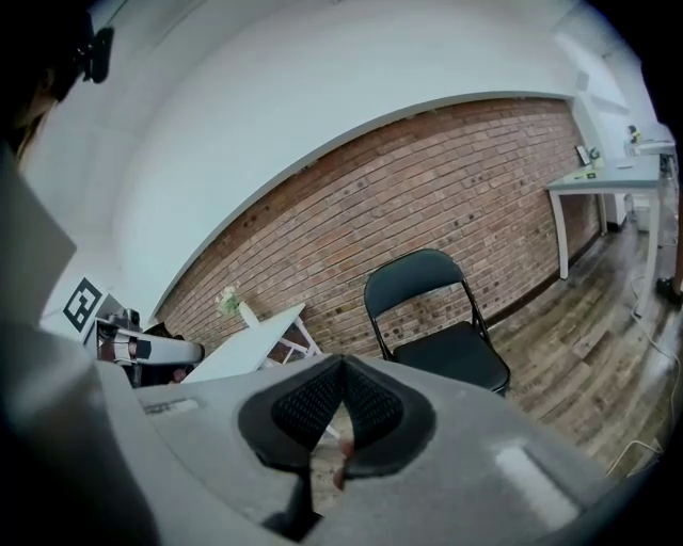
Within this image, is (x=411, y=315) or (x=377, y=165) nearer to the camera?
(x=377, y=165)

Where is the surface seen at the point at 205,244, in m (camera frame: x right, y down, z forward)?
(-0.954, -0.197, 0.908)

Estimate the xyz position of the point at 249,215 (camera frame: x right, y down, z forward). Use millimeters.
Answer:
(-600, -361, 907)

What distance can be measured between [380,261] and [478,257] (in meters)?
0.601

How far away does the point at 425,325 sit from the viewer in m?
0.956

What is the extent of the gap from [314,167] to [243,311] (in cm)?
98.1

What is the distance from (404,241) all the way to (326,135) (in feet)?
2.168

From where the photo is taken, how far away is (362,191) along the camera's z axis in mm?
801

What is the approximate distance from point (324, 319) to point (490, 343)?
88.5 centimetres

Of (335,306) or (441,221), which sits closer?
(441,221)

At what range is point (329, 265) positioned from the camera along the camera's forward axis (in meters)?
0.926

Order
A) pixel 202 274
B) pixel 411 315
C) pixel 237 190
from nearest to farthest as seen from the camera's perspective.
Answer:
pixel 237 190 → pixel 411 315 → pixel 202 274

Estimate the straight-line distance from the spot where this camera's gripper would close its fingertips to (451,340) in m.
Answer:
0.713

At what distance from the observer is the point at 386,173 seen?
2.492 feet

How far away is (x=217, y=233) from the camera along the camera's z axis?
2.866ft

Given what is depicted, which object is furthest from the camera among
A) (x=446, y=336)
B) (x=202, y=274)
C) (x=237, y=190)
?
(x=202, y=274)

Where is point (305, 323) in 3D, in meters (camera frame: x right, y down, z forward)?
(-0.262, 0.339, 1.052)

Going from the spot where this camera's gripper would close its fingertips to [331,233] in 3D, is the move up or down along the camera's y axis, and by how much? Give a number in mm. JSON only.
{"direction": "up", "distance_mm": 275}

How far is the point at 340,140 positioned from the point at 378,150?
21.0 cm

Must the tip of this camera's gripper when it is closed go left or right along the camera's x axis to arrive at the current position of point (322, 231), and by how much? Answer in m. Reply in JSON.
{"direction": "left", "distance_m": 0.114}

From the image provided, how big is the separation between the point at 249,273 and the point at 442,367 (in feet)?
3.888

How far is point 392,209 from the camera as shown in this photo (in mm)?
807

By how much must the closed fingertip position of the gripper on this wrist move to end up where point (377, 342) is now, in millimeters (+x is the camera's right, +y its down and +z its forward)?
(225, 413, 924)

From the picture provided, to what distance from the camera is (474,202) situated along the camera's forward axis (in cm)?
72.8

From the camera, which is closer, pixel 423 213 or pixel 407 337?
pixel 423 213

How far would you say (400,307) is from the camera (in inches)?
37.05

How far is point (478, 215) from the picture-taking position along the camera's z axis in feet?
2.438
